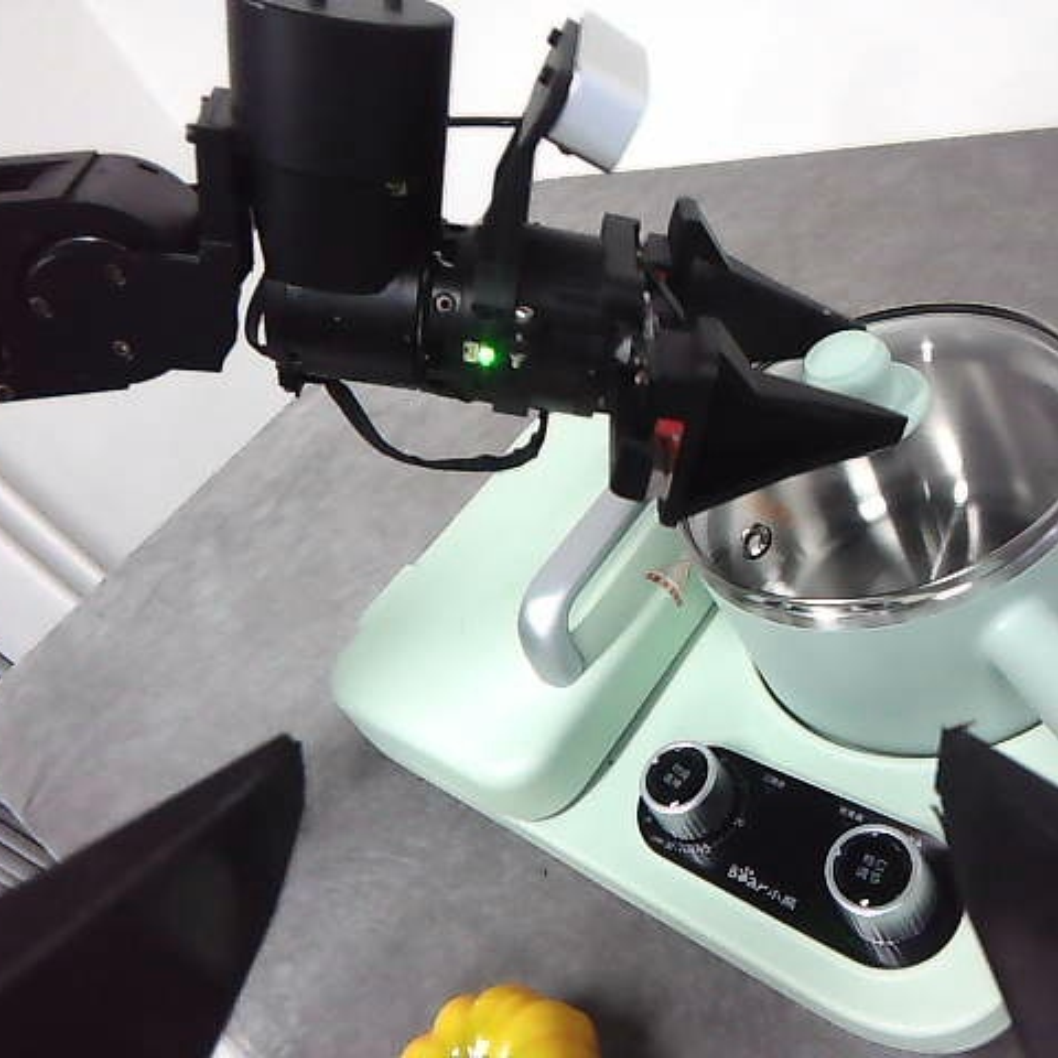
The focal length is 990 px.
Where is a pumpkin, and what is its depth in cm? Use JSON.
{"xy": [503, 1028], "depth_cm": 37.5}
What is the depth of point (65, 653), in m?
0.811
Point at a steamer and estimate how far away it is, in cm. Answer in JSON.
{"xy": [933, 620], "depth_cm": 31.5}
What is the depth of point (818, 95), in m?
0.836
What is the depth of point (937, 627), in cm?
31.7
